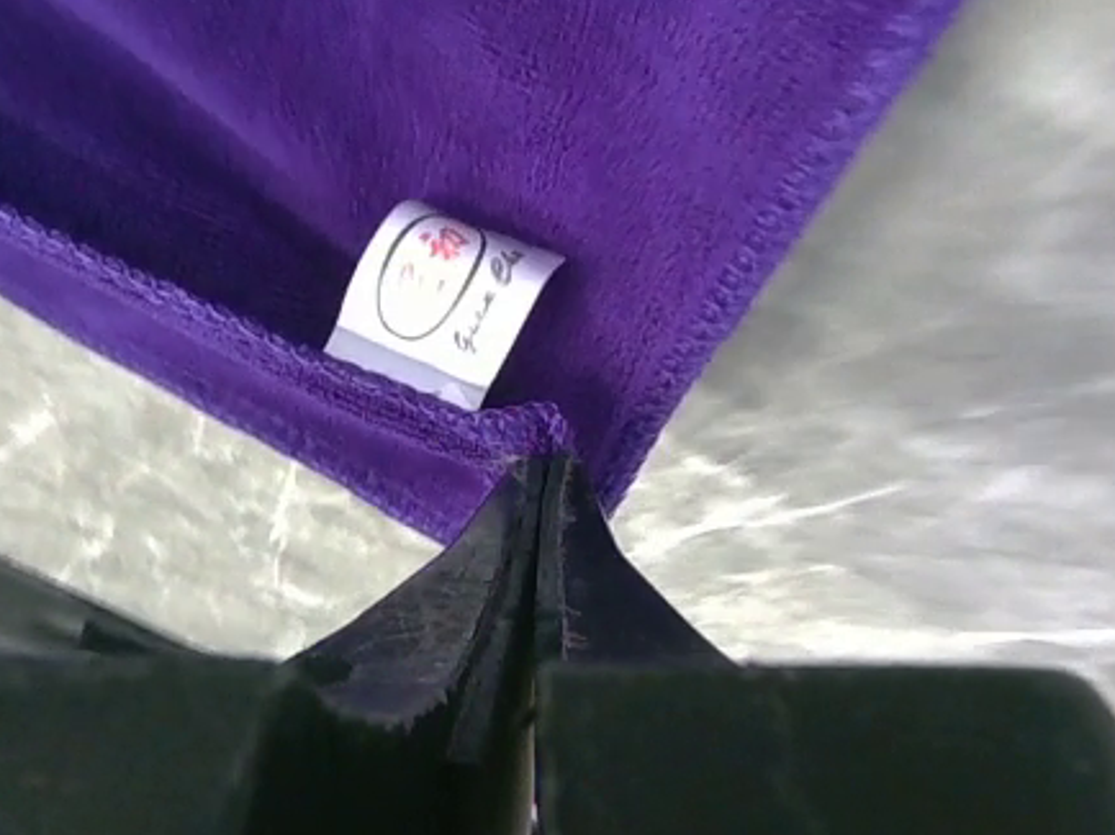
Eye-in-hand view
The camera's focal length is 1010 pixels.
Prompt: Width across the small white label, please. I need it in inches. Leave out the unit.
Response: 1.1

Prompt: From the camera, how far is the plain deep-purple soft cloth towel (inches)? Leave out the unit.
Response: 6.2

